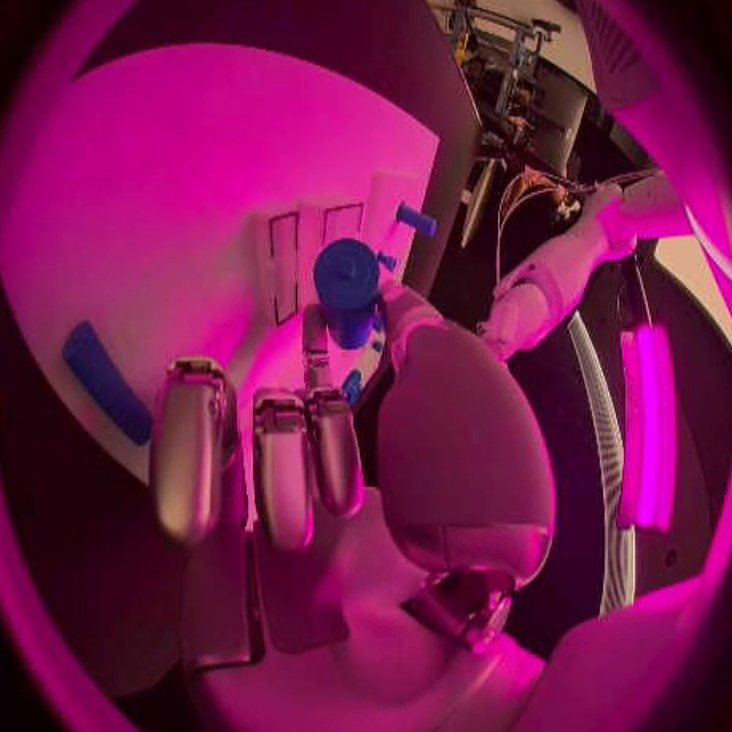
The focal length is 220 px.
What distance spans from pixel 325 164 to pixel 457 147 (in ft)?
1.21

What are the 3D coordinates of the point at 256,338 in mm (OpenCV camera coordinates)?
(-71, -15, 128)

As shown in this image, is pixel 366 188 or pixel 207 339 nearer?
pixel 207 339

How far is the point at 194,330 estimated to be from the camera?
3.38 inches

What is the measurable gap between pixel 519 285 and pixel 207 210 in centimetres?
40.7

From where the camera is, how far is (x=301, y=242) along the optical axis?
0.364 feet

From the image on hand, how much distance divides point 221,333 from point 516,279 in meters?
0.42

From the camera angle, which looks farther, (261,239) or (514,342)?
(514,342)

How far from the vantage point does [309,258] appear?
12.3 cm

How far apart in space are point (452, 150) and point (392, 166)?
0.24m

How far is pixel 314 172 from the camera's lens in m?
0.11

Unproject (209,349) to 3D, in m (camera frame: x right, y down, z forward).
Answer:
(-0.085, -0.007, 0.098)

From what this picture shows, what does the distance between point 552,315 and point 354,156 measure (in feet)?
1.19

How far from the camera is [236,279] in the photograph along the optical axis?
9.7cm

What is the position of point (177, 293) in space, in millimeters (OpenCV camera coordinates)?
(-83, -26, 71)

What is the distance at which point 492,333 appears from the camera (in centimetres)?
30.4

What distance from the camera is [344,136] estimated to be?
0.11 meters

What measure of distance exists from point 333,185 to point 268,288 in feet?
0.24

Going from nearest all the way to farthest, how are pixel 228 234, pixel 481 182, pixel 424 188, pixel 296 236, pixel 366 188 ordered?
pixel 228 234
pixel 296 236
pixel 366 188
pixel 424 188
pixel 481 182

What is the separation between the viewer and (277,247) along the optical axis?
0.10 m

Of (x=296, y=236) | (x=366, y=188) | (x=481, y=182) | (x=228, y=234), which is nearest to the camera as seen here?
(x=228, y=234)

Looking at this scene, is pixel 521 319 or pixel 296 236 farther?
pixel 521 319

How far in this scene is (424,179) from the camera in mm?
244
